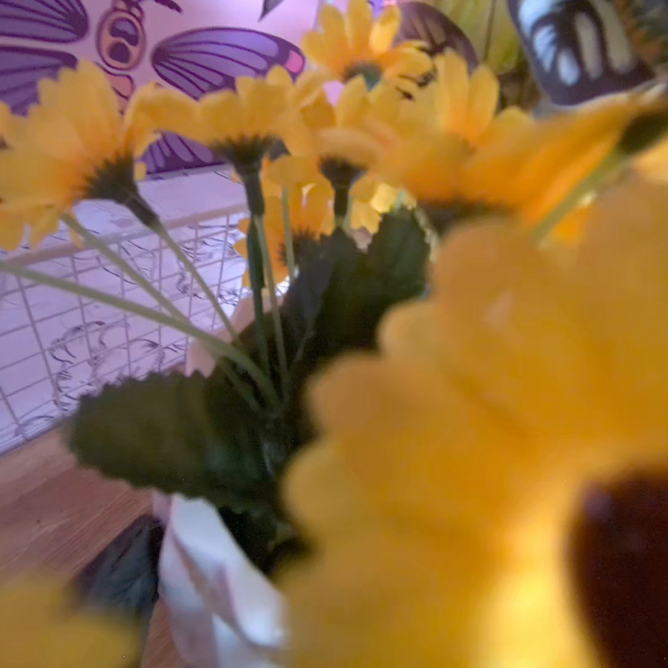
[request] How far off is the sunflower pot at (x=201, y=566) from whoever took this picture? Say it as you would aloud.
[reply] Seven centimetres.
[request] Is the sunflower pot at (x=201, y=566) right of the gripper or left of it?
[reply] Left.
